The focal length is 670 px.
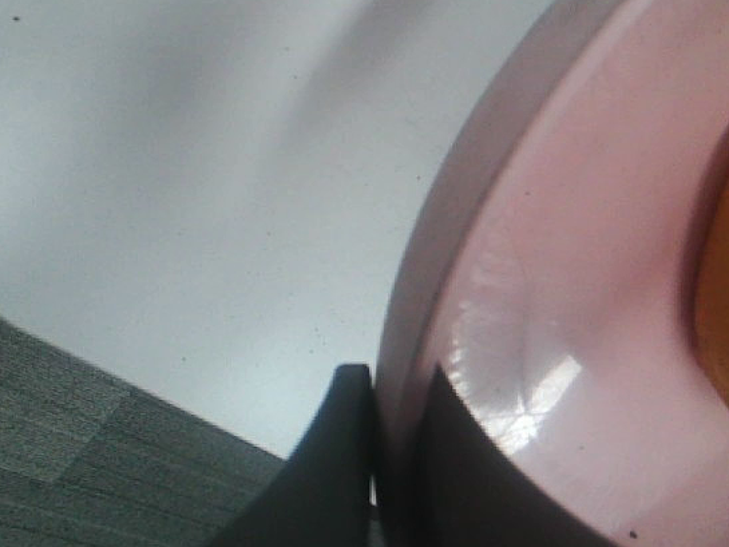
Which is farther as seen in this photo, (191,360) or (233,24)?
(191,360)

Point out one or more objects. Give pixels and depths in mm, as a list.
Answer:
- pink plate (574, 248): 127 mm

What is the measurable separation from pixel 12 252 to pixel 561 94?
0.503 ft

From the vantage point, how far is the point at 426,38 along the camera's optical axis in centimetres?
21.5

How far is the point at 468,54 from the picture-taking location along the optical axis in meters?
0.226

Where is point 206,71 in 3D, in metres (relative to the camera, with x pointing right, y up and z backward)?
(-0.044, 0.056, -0.183)

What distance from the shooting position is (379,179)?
0.755ft

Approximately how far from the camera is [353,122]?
0.704 ft

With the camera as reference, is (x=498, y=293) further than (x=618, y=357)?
No

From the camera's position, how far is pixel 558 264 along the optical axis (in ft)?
0.418

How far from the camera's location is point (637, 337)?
14.5cm

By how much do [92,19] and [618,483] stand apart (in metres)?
0.165

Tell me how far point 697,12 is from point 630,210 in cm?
3.8

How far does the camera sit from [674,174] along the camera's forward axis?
0.132 metres

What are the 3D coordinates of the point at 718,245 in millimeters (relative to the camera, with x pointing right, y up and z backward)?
(73, 6, -139)

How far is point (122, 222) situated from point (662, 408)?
148mm

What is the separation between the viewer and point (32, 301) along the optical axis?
0.188 meters

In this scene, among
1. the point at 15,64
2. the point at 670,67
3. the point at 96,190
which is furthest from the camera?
the point at 96,190
